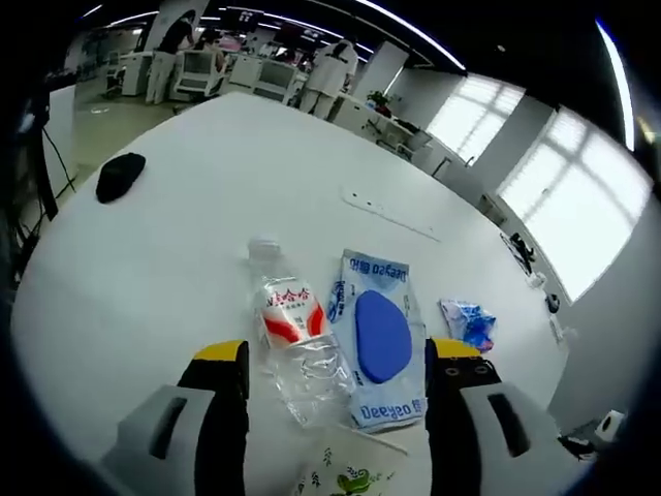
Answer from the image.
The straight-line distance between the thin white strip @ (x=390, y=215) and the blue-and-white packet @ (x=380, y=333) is 29.6 centimetres.
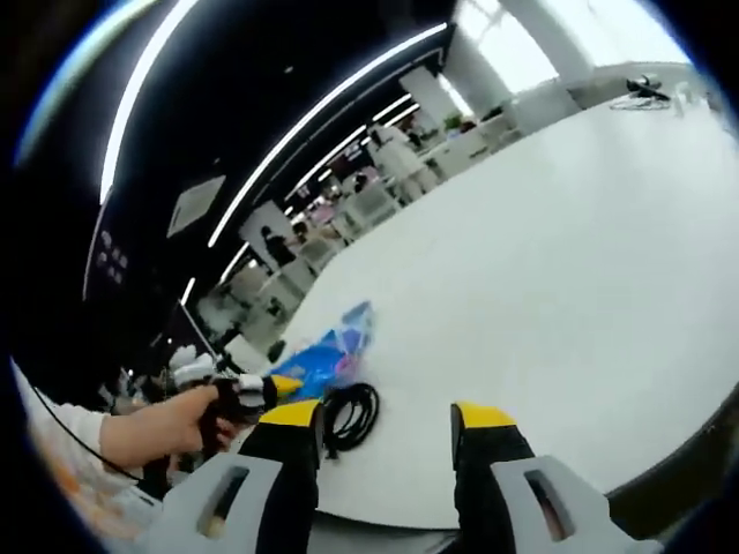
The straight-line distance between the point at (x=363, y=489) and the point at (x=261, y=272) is 560.8 centimetres.
